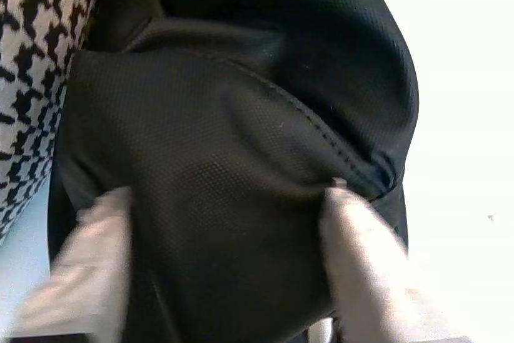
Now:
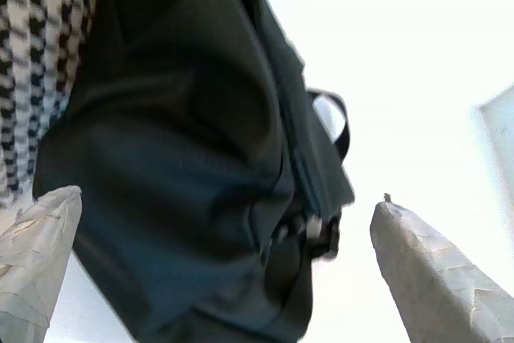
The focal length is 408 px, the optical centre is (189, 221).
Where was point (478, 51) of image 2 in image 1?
[505, 151]
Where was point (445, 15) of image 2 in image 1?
[470, 112]
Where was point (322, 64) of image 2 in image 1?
hidden
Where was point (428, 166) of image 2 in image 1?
[463, 282]
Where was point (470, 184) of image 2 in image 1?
[513, 304]
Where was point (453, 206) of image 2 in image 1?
[502, 335]
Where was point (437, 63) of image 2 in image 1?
[459, 163]
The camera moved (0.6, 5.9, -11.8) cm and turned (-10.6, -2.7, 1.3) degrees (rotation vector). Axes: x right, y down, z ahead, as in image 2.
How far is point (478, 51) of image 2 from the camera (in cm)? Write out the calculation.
Match in image 1: (505, 151)
Lens distortion: small
Without the rotation = (505, 151) rotated by (10.6, 2.7, -1.3) degrees = (553, 57)
Parallax in x = 553 − 478 = 75 px
Pixels from centre = 553 − 189 = 364 px
Depth = (focal length × move right − pixels from centre × move ahead) / parallax = (408 × 0.6 − 364 × (-11.8)) / 75 = (244.8 − (-4295.2)) / 75 = 4540 / 75 = 60.5 cm
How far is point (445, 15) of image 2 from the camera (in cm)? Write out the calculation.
Match in image 1: (470, 112)
Lens distortion: small
Without the rotation = (470, 112) rotated by (10.6, 2.7, -1.3) degrees = (518, 13)
Parallax in x = 518 − 445 = 73 px
Pixels from centre = 518 − 189 = 329 px
Depth = (focal length × move right − pixels from centre × move ahead) / parallax = (408 × 0.6 − 329 × (-11.8)) / 73 = (244.8 − (-3882.2)) / 73 = 4127 / 73 = 56.5 cm
